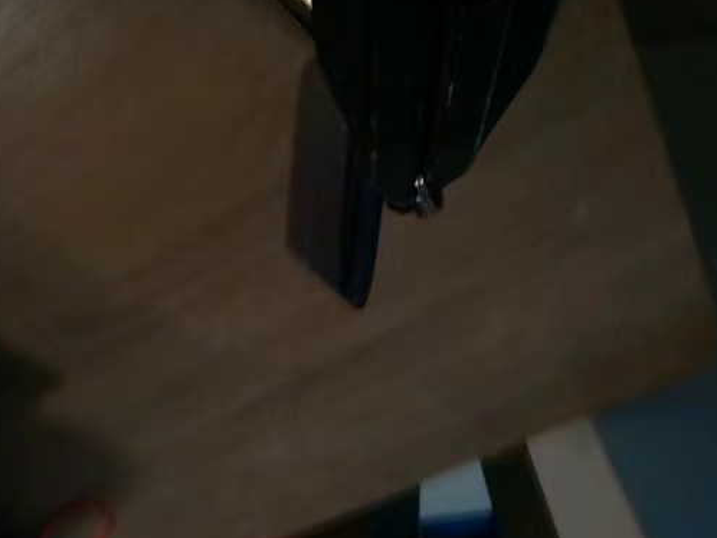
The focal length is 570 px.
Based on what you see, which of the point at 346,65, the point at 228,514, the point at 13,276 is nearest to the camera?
the point at 346,65

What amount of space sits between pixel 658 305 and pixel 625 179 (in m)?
0.099

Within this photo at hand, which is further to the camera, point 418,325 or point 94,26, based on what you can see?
point 418,325

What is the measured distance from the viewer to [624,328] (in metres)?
0.340

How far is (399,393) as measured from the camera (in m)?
0.352

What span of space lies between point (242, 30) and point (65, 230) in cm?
12.1

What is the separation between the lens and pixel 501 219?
10.81 inches

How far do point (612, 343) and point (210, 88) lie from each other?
0.272 metres

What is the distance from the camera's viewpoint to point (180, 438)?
1.173 ft

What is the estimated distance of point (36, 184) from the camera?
0.771 feet

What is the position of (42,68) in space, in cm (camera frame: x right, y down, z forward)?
(-11.4, -7.3, 20.5)

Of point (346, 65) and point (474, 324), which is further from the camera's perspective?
point (474, 324)

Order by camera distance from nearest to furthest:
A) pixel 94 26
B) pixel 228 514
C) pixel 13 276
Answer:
1. pixel 94 26
2. pixel 13 276
3. pixel 228 514

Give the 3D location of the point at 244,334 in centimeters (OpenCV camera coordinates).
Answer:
(-6.0, 3.5, 30.2)

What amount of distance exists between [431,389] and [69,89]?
25.1cm

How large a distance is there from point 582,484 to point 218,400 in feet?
0.857

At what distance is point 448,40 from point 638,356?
341 mm

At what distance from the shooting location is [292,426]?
36.1 centimetres

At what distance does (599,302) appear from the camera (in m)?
0.323

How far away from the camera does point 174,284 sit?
10.85 inches

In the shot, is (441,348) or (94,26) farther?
(441,348)

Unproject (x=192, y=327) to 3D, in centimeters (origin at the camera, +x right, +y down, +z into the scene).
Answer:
(-8.6, 3.0, 29.5)

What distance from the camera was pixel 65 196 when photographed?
0.786ft
